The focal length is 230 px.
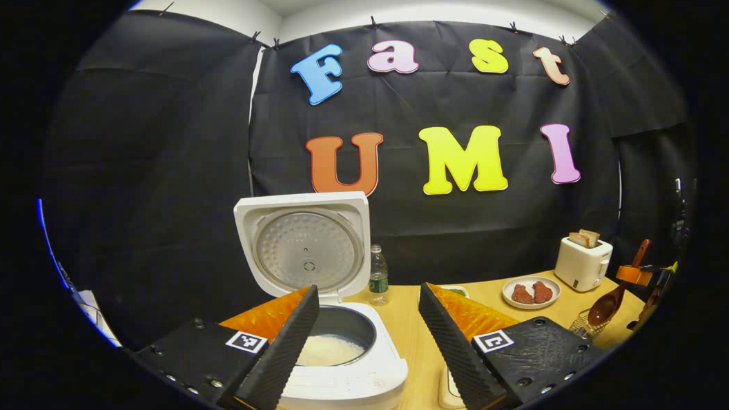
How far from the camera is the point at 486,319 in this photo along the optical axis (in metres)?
0.088

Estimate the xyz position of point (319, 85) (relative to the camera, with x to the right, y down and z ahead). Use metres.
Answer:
(-0.220, -0.621, 0.870)

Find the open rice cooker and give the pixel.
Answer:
[342, 361]

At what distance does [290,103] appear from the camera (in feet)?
2.957

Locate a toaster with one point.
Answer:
(582,262)

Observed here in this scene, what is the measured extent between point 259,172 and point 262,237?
751 millimetres

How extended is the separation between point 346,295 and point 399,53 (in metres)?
1.071

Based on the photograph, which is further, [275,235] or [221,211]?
[221,211]

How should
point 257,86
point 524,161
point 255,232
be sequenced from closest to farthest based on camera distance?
point 255,232
point 524,161
point 257,86

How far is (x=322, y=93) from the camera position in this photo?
876 mm

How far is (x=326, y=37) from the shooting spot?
81.2 cm

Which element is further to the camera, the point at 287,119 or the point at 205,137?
the point at 287,119

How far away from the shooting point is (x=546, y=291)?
0.455 metres

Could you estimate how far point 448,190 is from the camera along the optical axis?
0.833 meters

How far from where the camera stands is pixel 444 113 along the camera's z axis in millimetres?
788

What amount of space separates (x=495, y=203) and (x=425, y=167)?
0.339 meters

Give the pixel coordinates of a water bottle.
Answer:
[378,276]

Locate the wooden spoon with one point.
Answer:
[612, 295]

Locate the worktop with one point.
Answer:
(412, 341)

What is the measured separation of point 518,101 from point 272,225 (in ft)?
3.527

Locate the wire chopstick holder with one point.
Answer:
[584, 324]

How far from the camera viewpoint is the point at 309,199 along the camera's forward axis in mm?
338

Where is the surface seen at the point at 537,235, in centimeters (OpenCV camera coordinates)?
(74.1, 16.7, 73.1)
